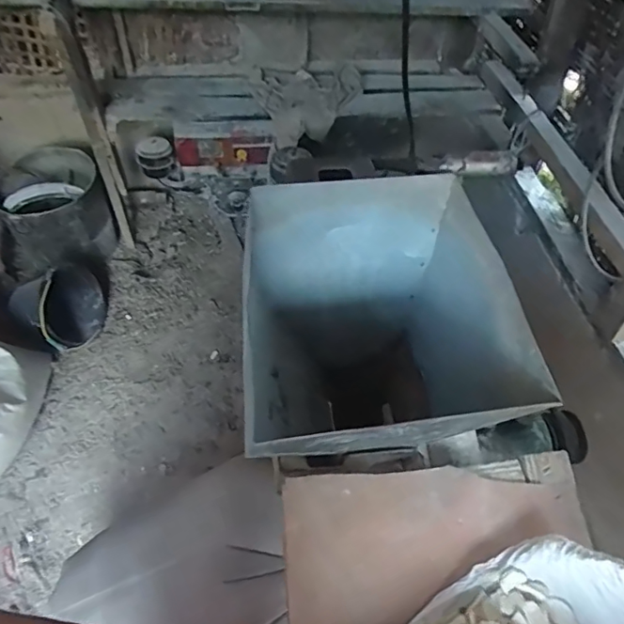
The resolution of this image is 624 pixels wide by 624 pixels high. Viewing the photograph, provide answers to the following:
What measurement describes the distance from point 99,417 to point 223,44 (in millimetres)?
1587

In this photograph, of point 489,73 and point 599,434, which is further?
point 489,73

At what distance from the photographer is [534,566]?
19.46 inches

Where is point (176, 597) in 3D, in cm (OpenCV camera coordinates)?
(-23.0, 48.3, 88.9)

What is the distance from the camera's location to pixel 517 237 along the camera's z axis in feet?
5.41

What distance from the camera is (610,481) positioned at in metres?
1.21

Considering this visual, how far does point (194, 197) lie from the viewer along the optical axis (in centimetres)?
227.2

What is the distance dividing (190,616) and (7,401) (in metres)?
0.98

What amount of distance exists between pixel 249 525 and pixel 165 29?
7.480 ft

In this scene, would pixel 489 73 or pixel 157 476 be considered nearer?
pixel 157 476

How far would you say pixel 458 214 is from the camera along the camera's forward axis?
54.8 centimetres

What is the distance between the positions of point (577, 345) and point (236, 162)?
1373 mm

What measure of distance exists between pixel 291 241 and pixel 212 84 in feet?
6.02

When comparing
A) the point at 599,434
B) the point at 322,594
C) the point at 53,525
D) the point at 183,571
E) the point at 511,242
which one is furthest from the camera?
the point at 511,242

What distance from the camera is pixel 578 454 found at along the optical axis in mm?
749

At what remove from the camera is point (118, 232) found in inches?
91.44

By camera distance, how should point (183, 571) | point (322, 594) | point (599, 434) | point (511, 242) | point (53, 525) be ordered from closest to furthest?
point (322, 594) → point (183, 571) → point (599, 434) → point (53, 525) → point (511, 242)

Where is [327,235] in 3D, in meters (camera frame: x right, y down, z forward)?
(0.017, -0.083, 0.566)

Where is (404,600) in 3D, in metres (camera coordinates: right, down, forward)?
(0.089, 0.277, 0.506)

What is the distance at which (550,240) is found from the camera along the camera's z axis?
147.2cm

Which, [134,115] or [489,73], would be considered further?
[134,115]

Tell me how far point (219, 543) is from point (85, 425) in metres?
0.98

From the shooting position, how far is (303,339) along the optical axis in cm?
60.6
